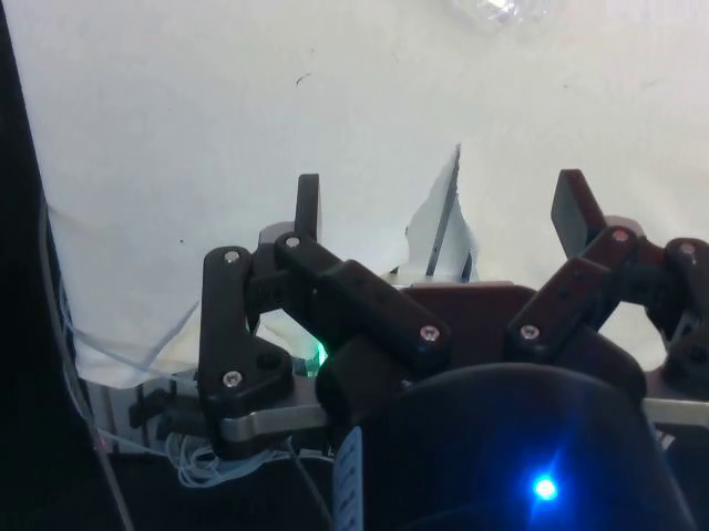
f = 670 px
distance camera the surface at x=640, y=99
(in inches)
23.4 inches

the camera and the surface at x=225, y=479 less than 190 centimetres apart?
Yes

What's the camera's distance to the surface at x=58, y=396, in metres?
0.873 metres

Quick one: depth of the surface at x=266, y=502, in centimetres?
92.5 centimetres

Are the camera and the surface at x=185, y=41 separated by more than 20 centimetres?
Yes

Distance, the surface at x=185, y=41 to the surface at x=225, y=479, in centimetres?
58.8 centimetres

